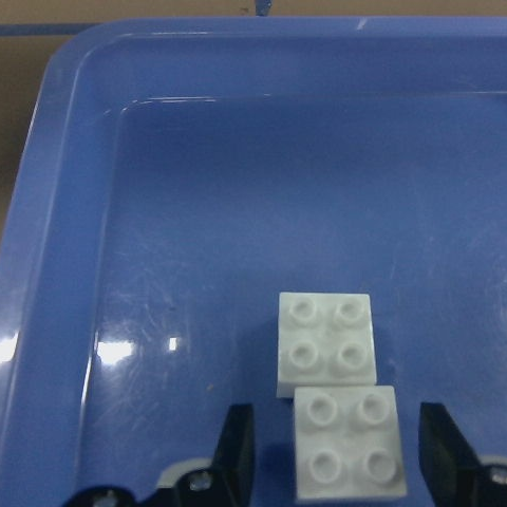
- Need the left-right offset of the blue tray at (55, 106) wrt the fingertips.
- 0.112 metres to the left
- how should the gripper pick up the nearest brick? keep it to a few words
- grip it gently by its sides
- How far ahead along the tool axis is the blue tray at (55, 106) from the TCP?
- 0.051 metres
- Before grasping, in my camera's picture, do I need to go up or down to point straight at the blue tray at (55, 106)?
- up
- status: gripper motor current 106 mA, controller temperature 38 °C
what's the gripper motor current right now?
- the gripper motor current is 106 mA.
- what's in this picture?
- two white toy bricks with four studs each are in a shiny blue tray, with black gripper fingers at the bottom edge.
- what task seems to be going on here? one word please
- grasping
